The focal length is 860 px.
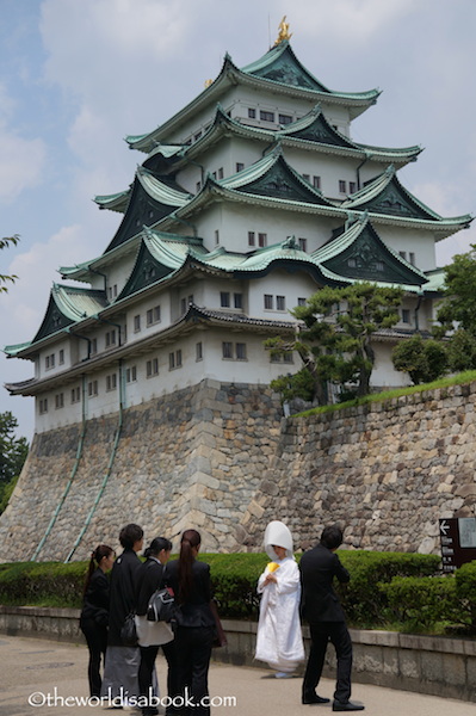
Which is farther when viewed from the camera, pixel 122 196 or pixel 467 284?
pixel 122 196

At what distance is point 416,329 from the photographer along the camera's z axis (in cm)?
3300

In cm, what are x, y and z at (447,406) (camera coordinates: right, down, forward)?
(514, 118, 2102)

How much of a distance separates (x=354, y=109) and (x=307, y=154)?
599 cm

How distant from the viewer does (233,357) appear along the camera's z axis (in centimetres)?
2948

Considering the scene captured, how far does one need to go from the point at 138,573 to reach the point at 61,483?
28728 millimetres

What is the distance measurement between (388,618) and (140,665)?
12.6 feet

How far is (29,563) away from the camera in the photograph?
72.7 feet

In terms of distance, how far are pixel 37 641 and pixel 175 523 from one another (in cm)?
866

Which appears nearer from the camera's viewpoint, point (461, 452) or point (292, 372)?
point (461, 452)

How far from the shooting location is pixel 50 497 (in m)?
37.2

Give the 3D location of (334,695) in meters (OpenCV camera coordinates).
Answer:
(1.04, 3.63, 9.23)

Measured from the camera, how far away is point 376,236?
33.0 metres

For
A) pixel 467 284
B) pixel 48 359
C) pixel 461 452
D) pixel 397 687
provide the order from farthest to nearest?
pixel 48 359
pixel 467 284
pixel 461 452
pixel 397 687

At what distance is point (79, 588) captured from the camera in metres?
18.8

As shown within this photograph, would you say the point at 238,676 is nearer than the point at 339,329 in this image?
Yes

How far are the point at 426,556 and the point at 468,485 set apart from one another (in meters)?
6.78

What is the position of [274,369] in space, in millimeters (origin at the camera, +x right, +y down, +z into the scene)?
(1294, 396, 30000)

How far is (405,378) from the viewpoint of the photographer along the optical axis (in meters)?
32.1

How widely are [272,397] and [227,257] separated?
18.1 feet

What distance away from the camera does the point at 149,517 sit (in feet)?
94.4

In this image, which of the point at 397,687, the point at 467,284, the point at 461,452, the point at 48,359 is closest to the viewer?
the point at 397,687

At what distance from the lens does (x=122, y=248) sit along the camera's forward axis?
37.6 meters
